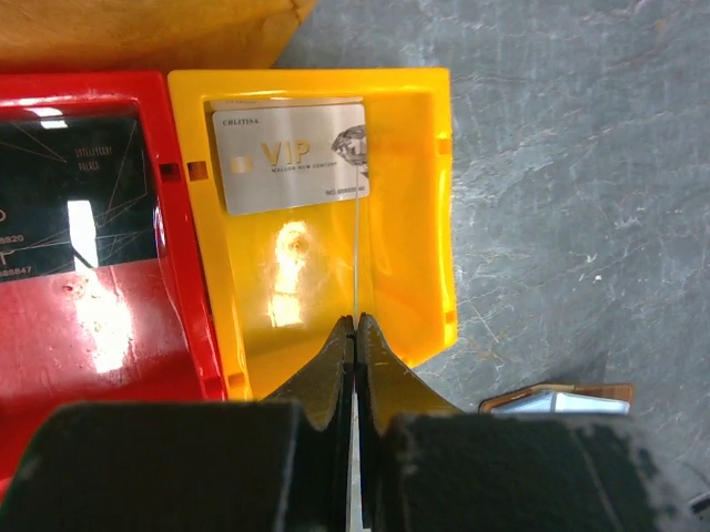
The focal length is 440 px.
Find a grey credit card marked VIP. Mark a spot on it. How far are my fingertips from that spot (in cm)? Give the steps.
Where the fingertips would meet: at (355, 324), depth ≈ 14.9 cm
Grey credit card marked VIP: at (286, 157), depth ≈ 24.0 cm
Forward = object depth - fingertip depth = 24.0 - 14.9 = 9.1 cm
Right of the fingertips ≈ -3.9 cm
Down from the fingertips ≈ -8.0 cm
Straight-line distance = √(forward² + right² + down²) = √(9.1² + (-3.9)² + (-8.0)²) = 12.7 cm
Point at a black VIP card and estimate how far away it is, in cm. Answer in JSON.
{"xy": [78, 196], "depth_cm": 19.7}
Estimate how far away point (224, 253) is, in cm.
17.0
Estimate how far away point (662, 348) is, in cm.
47.7
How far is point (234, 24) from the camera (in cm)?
16.9
